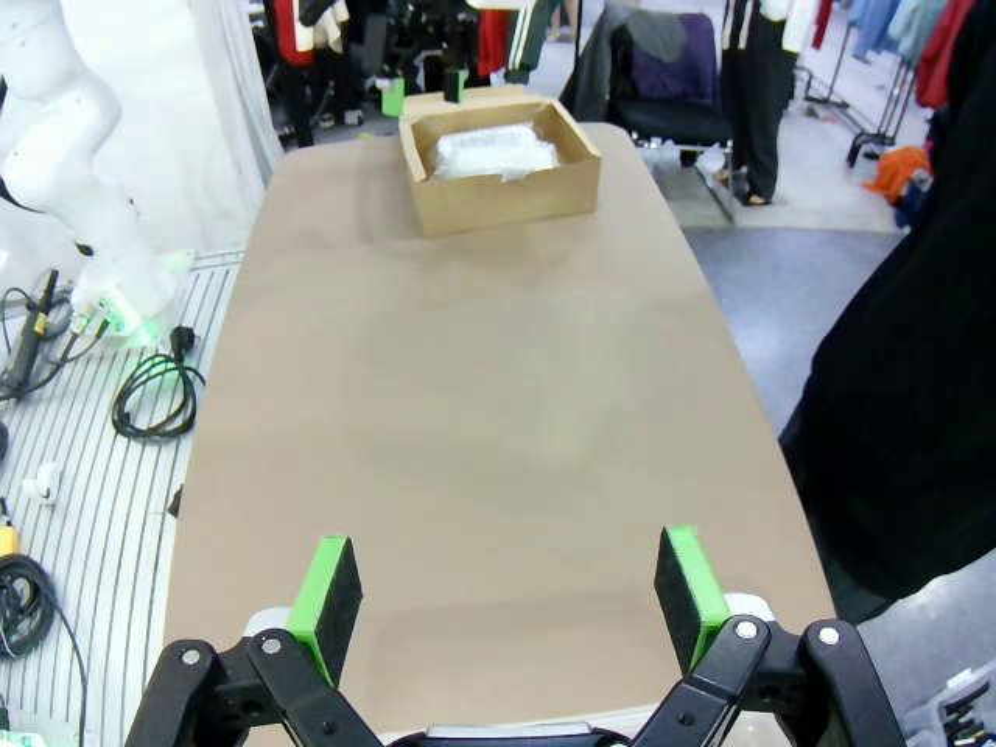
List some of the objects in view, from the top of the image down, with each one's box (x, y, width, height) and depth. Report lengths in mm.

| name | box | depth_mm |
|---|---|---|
| black pants | [721, 0, 76, 201] | 1870 |
| gray jacket | [560, 3, 126, 118] | 1914 |
| purple cloth | [632, 14, 89, 95] | 2029 |
| metal clothing rack | [797, 23, 118, 145] | 2525 |
| black chair | [607, 26, 128, 197] | 1928 |
| black pants | [316, 36, 45, 85] | 2466 |
| brown cardboard box | [400, 96, 201, 141] | 696 |
| clear plastic package | [431, 123, 129, 58] | 754 |
| orange cloth | [862, 146, 69, 58] | 2280 |

